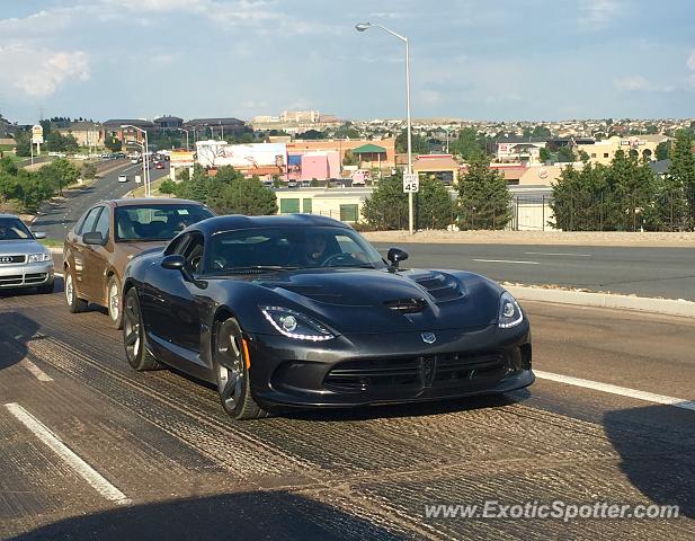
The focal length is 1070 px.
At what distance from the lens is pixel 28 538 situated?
5.06m

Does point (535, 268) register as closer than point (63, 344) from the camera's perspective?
No

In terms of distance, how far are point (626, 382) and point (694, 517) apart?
140 inches

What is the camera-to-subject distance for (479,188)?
5125 cm

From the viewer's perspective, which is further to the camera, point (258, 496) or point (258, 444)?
point (258, 444)

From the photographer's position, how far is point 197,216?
13828 mm

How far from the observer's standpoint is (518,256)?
85.2 ft

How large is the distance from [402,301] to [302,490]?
1.85m

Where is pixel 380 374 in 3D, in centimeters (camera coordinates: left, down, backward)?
(-21, 66, -679)

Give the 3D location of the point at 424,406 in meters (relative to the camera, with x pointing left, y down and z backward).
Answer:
(-0.55, 0.97, -7.65)

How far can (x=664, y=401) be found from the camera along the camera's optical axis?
768 cm

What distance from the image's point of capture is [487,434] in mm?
6805

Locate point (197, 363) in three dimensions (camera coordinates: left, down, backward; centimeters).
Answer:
(113, 70, -804)

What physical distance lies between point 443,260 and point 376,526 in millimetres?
20779

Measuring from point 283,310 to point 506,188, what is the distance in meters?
46.1

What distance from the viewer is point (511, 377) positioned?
726 cm

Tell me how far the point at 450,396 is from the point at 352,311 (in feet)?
2.78

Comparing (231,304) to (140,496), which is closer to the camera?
(140,496)

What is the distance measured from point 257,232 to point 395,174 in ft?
168

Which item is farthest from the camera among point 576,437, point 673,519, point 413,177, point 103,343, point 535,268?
point 413,177

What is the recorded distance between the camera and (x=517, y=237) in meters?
36.8

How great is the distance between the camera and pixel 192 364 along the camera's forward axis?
321 inches

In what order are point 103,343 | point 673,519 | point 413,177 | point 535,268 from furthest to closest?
point 413,177
point 535,268
point 103,343
point 673,519
